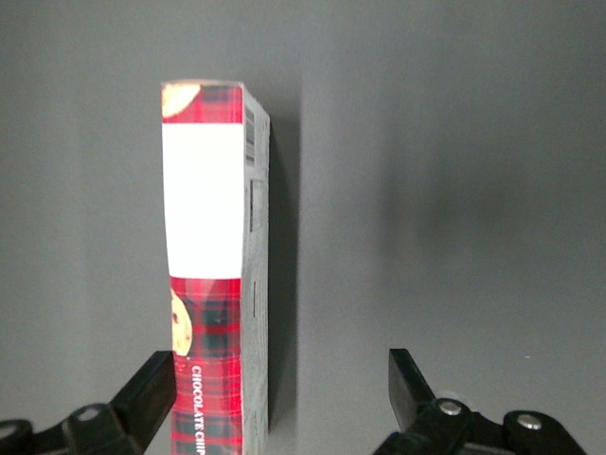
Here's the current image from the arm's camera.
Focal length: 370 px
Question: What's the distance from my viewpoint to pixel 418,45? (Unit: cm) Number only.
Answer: 23.8

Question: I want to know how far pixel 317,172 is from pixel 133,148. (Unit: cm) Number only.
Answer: 13.4

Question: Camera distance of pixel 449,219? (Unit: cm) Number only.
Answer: 25.2

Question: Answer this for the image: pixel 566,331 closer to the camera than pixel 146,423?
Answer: No

